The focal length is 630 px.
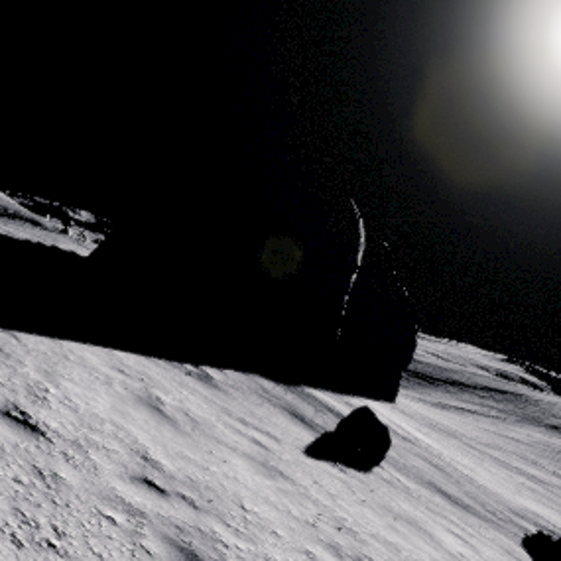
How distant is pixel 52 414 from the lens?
6250mm

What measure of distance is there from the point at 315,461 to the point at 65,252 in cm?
1787

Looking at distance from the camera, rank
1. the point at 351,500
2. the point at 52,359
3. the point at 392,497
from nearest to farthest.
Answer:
1. the point at 52,359
2. the point at 351,500
3. the point at 392,497

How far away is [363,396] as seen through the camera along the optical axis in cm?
2854

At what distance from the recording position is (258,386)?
1527cm

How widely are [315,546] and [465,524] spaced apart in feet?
23.7

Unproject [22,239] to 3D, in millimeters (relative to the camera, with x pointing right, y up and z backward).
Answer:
(-10319, 1574, -24001)

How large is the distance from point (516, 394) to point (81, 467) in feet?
275

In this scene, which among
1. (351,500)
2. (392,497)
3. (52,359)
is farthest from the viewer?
(392,497)

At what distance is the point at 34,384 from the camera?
22.5ft

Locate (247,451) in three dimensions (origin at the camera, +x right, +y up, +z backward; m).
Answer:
(-0.52, -2.49, -8.93)

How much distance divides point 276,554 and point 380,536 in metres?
2.90

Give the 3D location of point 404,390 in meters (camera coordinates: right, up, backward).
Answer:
(12.82, -12.16, -69.46)

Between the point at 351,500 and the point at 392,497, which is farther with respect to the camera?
the point at 392,497

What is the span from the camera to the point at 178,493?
19.7 feet

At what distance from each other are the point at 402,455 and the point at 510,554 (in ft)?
18.0

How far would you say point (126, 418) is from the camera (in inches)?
295

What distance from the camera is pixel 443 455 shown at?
2311 cm

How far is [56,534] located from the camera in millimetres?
4060

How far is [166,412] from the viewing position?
8.71 m

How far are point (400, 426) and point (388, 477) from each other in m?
11.9

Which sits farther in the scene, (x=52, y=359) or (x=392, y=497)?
(x=392, y=497)
